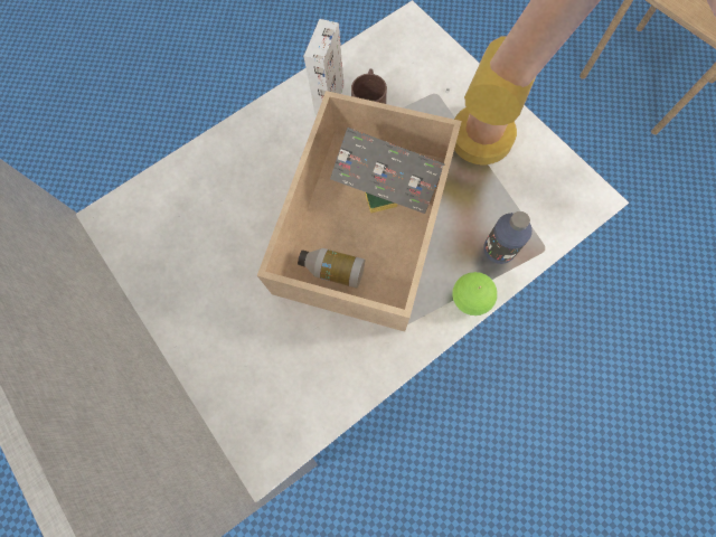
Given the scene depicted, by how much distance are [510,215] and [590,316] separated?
1111mm

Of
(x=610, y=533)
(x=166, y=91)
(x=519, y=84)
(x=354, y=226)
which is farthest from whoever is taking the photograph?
(x=166, y=91)

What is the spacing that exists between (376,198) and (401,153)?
11.7 cm

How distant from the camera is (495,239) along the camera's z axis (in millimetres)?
831

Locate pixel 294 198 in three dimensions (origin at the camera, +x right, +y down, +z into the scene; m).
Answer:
(-0.112, -0.124, 0.836)

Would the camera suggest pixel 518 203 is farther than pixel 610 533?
No

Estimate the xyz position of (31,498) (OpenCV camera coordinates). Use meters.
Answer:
(-0.258, 0.182, 0.372)

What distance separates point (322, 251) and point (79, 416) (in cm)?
47.5

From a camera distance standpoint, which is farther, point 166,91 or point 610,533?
point 166,91

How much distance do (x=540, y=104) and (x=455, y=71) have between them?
114.9cm

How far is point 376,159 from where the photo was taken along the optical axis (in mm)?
829

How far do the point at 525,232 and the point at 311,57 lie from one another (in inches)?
19.26

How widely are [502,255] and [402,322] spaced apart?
229 mm

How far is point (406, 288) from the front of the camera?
88.4cm

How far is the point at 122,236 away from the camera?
3.086 ft

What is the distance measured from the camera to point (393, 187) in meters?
0.84

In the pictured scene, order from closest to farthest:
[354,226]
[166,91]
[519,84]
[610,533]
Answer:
[519,84], [354,226], [610,533], [166,91]

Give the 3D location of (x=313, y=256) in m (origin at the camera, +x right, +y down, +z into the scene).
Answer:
(-0.080, -0.021, 0.856)

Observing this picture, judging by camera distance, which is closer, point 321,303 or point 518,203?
point 321,303

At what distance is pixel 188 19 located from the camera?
7.271ft

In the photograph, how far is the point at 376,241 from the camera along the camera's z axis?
916 mm

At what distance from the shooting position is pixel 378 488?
5.119ft

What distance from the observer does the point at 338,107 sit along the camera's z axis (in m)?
0.91
